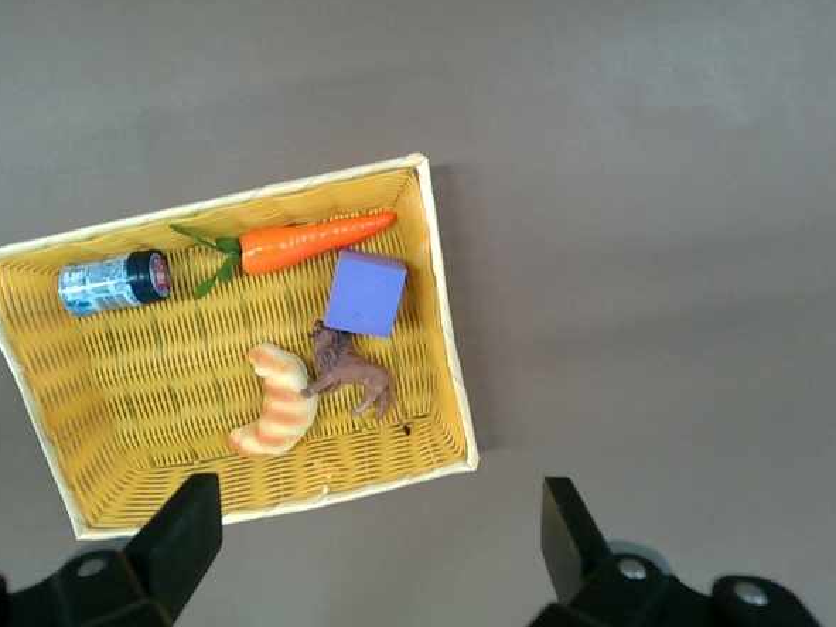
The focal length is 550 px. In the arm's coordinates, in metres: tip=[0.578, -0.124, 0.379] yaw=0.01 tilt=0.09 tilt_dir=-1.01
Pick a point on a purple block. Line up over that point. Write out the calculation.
Purple block: at (368, 283)
Spot straight below the gripper: (390, 290)
Offset right in the picture: about -0.019 m
Offset up in the picture: about 0.006 m
Picture right, in the arm's axes = (cos(yaw), sin(yaw)) = (cos(0.01), sin(0.01)) = (1.000, 0.010)
Picture up, in the arm's axes = (-sin(yaw), cos(yaw)) = (-0.010, 1.000)
Move = offset right * picture right + offset up * picture up = -0.019 * (1.000, 0.010) + 0.006 * (-0.010, 1.000) = (-0.019, 0.006) m
Target = tip + move = (0.578, -0.124) + (-0.019, 0.006) = (0.559, -0.118) m
Distance to move = sqrt((-0.019)^2 + 0.006^2) = 0.01992 m
Lined up before moving (within 0.02 m)? 0.01992 < 0.02, so yes
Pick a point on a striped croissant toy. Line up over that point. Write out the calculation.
Striped croissant toy: at (289, 413)
Spot straight below the gripper: (390, 290)
Offset right in the picture: about -0.099 m
Offset up in the picture: about -0.123 m
Picture right, in the arm's axes = (cos(yaw), sin(yaw)) = (cos(0.01), sin(0.01)) = (1.000, 0.010)
Picture up, in the arm's axes = (-sin(yaw), cos(yaw)) = (-0.010, 1.000)
Move = offset right * picture right + offset up * picture up = -0.099 * (1.000, 0.010) + (-0.123) * (-0.010, 1.000) = (-0.098, -0.124) m
Target = tip + move = (0.578, -0.124) + (-0.098, -0.124) = (0.480, -0.248) m
Distance to move = sqrt((-0.098)^2 + (-0.124)^2) = 0.158 m
Lined up before moving (within 0.02 m)? 0.158 >= 0.02, so no
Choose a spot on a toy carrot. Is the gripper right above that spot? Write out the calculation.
Toy carrot: at (265, 251)
Spot straight below the gripper: (390, 290)
Offset right in the picture: about -0.110 m
Offset up in the picture: about 0.033 m
Picture right, in the arm's axes = (cos(yaw), sin(yaw)) = (cos(0.01), sin(0.01)) = (1.000, 0.010)
Picture up, in the arm's axes = (-sin(yaw), cos(yaw)) = (-0.010, 1.000)
Move = offset right * picture right + offset up * picture up = -0.110 * (1.000, 0.010) + 0.033 * (-0.010, 1.000) = (-0.110, 0.032) m
Target = tip + move = (0.578, -0.124) + (-0.110, 0.032) = (0.468, -0.092) m
Distance to move = sqrt((-0.110)^2 + 0.032^2) = 0.115 m
Lined up (within 0.02 m)? 0.115 >= 0.02, so no
